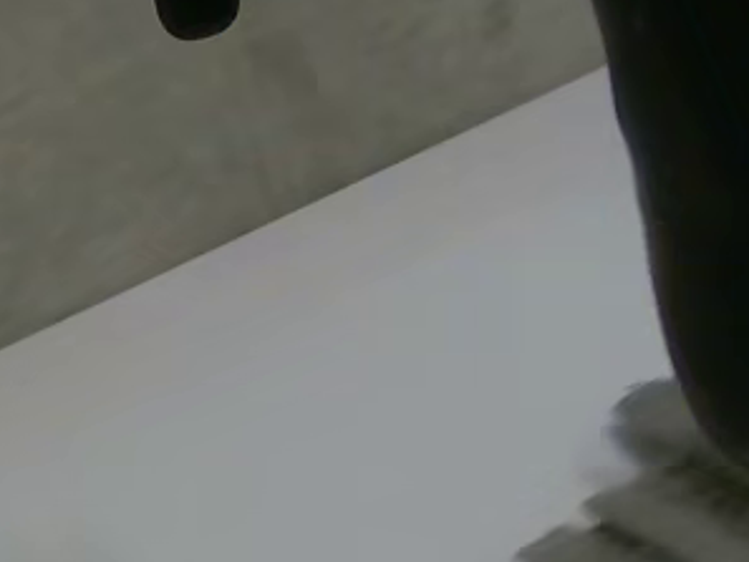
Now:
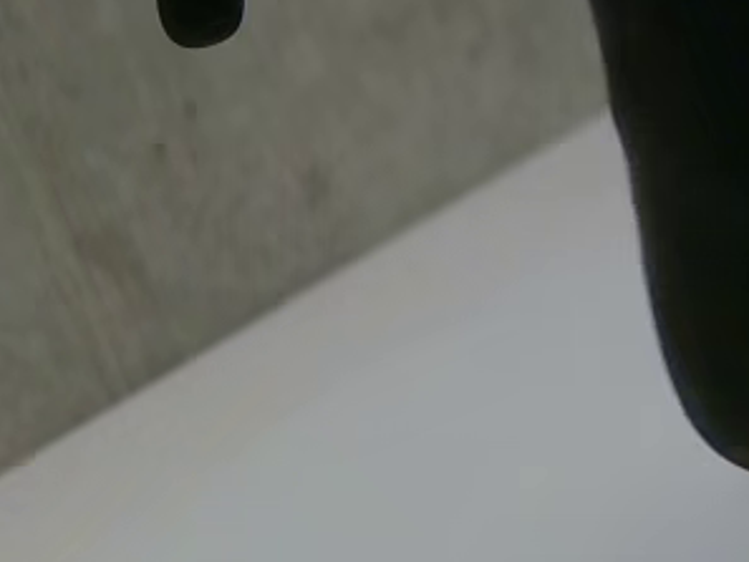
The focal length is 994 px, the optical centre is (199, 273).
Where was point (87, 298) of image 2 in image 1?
[257, 108]
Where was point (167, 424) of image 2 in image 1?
[333, 236]
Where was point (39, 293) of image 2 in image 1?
[211, 97]
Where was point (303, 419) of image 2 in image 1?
[483, 234]
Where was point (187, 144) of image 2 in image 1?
out of view
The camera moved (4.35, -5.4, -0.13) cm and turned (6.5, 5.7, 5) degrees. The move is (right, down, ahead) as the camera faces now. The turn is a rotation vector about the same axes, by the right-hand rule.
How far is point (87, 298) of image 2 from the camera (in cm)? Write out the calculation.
Match in image 1: (257, 108)
Lens distortion: small
With the camera's turn undone = (257, 108) rotated by (-6.5, -5.7, -5) degrees = (148, 222)
Disparity in y = 222 − 298 = -76 px
Pixels from centre = 222 − 273 = -51 px
Depth = (focal length × move down − pixels from centre × move ahead) / disparity = (994 × (-5.4) − (-51) × (-0.13)) / (-76) = (-5367.6 − 6.63) / (-76) = -5374.23 / (-76) = 70.7 cm
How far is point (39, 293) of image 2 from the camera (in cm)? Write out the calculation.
Match in image 1: (211, 97)
Lens distortion: small
With the camera's turn undone = (211, 97) rotated by (-6.5, -5.7, -5) degrees = (102, 215)
Disparity in y = 215 − 293 = -78 px
Pixels from centre = 215 − 273 = -58 px
Depth = (focal length × move down − pixels from centre × move ahead) / disparity = (994 × (-5.4) − (-58) × (-0.13)) / (-78) = (-5367.6 − 7.54) / (-78) = -5375.14 / (-78) = 68.9 cm
